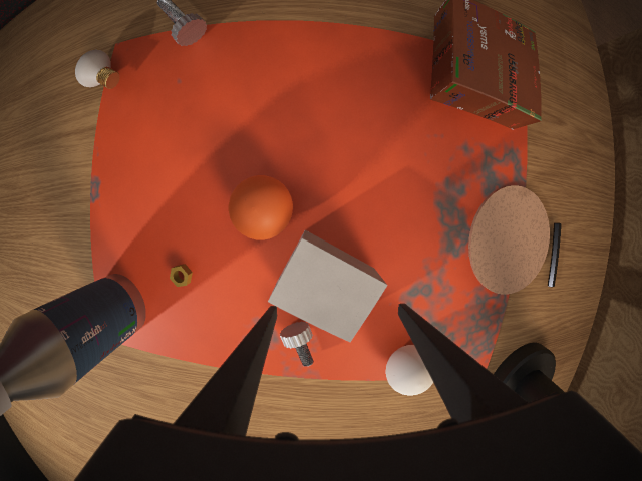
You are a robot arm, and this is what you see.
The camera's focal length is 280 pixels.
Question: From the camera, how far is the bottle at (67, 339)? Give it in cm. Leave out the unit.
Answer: 11.7

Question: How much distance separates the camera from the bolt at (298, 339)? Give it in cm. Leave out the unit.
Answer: 19.3

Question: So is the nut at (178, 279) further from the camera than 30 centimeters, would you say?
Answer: no

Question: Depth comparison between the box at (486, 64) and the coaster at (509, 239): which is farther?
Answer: coaster

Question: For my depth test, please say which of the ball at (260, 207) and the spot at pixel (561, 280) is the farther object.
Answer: spot at pixel (561, 280)

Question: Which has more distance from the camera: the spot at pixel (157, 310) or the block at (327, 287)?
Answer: spot at pixel (157, 310)

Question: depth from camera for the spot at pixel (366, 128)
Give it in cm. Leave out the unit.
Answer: 19.4

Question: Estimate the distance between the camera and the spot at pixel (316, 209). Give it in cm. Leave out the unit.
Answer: 20.3

